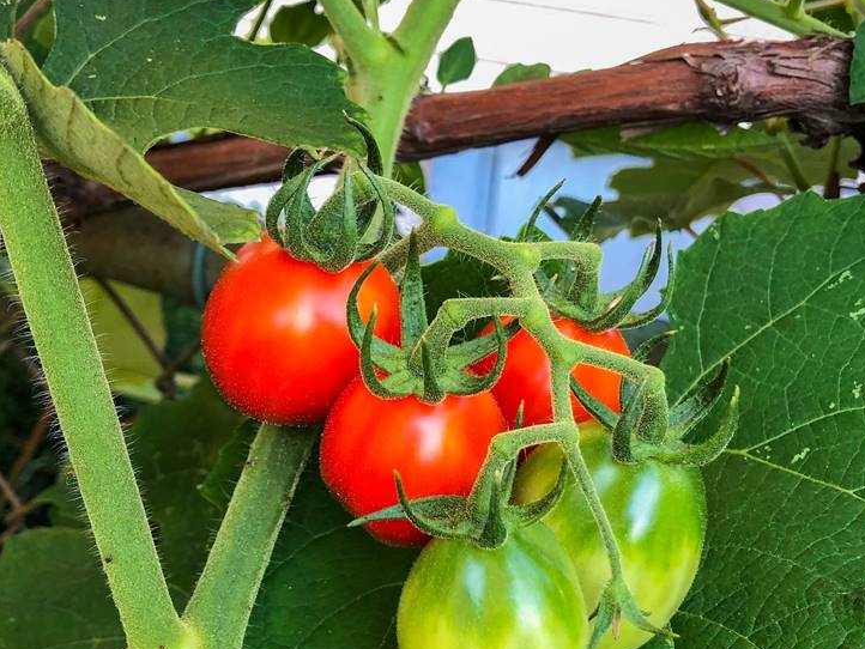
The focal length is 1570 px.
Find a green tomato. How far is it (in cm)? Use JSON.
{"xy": [636, 525], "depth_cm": 25.2}
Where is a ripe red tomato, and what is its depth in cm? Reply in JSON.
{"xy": [288, 333], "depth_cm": 26.8}
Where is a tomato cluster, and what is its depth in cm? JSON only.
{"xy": [461, 587], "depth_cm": 24.5}
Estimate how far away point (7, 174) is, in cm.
23.6
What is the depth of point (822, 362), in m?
0.305
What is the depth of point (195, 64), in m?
0.274
